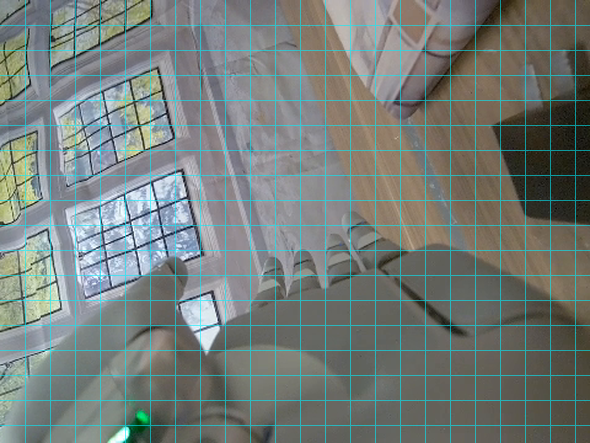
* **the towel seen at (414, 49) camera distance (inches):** 6.7
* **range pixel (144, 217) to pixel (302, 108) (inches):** 14.5
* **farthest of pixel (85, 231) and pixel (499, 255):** pixel (85, 231)
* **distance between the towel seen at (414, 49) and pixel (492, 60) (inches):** 1.6
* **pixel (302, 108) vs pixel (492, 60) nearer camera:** pixel (492, 60)
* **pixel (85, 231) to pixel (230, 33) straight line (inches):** 19.0
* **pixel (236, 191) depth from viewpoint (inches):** 20.1
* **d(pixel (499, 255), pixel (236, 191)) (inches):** 15.8
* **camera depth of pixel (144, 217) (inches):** 19.9
